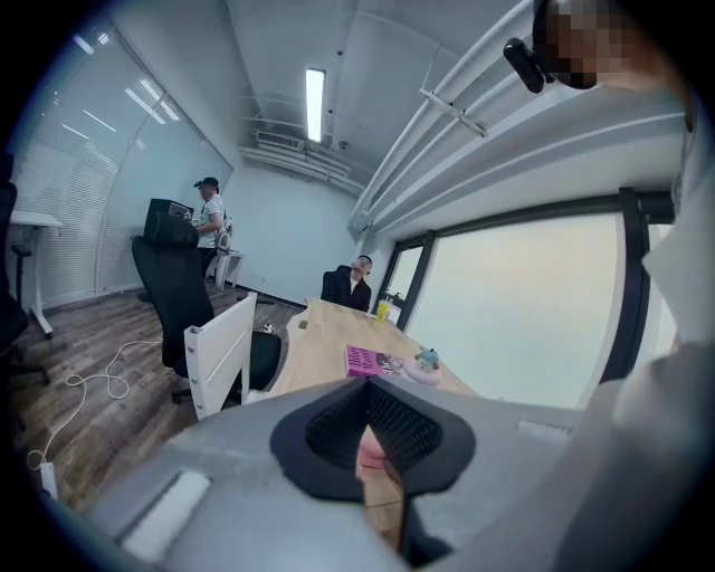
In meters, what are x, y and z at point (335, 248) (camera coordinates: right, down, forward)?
(-0.511, -0.849, 3.458)

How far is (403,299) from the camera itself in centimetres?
199.6

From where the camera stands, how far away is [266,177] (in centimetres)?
292.3

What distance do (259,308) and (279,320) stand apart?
0.48m

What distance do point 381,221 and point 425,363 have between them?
2556 mm

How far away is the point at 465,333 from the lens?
109.5cm

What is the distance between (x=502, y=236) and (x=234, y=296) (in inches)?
140.33

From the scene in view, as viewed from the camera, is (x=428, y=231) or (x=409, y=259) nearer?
(x=428, y=231)

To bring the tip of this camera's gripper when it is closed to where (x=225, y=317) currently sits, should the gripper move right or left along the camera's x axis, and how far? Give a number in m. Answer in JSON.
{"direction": "left", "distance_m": 0.315}

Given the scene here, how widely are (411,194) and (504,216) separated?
920 millimetres

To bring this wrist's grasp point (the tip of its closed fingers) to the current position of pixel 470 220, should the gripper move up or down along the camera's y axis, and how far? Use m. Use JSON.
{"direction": "up", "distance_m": 0.623}

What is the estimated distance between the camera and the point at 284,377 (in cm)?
35.3

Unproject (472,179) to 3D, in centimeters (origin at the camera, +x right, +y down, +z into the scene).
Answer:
(76.6, -75.2, 90.7)

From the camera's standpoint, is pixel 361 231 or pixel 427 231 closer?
pixel 427 231

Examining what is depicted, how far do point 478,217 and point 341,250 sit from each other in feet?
9.00

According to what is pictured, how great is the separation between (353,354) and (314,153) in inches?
140.38

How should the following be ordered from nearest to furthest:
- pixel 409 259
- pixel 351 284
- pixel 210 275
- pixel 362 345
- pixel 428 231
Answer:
pixel 362 345, pixel 351 284, pixel 428 231, pixel 409 259, pixel 210 275

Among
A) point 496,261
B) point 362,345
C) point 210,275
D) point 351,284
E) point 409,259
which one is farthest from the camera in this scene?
point 210,275

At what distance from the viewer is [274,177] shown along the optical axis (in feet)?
9.72

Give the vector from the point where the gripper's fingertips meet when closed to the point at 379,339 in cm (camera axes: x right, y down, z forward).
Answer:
(9.4, 21.4, 76.1)

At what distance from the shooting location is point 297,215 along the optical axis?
3189 millimetres

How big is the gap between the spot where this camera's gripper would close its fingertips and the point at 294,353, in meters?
0.44

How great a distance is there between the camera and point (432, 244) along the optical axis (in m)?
1.70

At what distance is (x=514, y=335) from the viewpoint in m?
0.75

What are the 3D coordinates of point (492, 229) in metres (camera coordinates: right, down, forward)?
(1.016, -0.458, 1.063)

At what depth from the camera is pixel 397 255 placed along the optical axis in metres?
2.49

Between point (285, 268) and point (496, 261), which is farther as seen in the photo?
point (285, 268)
